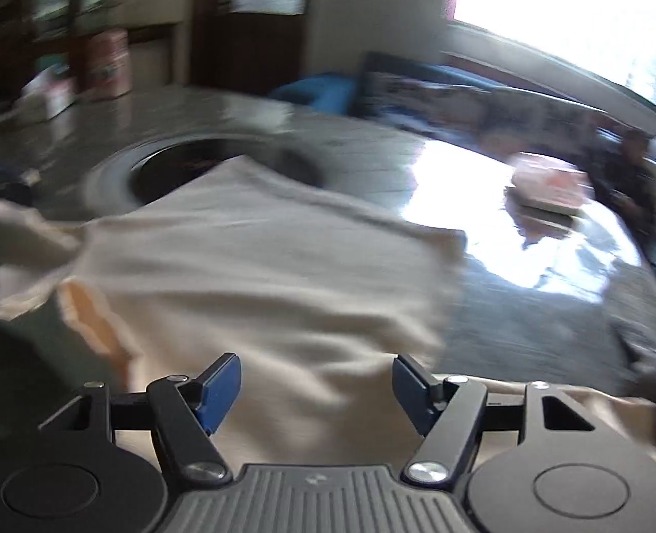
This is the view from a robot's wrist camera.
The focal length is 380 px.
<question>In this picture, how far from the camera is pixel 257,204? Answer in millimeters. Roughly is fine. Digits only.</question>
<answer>362</answer>
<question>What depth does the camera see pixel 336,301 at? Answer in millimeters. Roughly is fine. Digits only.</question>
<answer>258</answer>
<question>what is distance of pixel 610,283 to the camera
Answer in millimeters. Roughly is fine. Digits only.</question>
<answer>358</answer>
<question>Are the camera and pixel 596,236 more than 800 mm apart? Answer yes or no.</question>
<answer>No.</answer>
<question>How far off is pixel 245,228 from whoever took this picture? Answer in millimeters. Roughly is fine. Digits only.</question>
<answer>322</answer>
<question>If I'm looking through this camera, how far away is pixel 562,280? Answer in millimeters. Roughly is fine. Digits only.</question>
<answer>342</answer>
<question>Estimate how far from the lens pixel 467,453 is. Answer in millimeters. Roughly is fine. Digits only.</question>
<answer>63</answer>
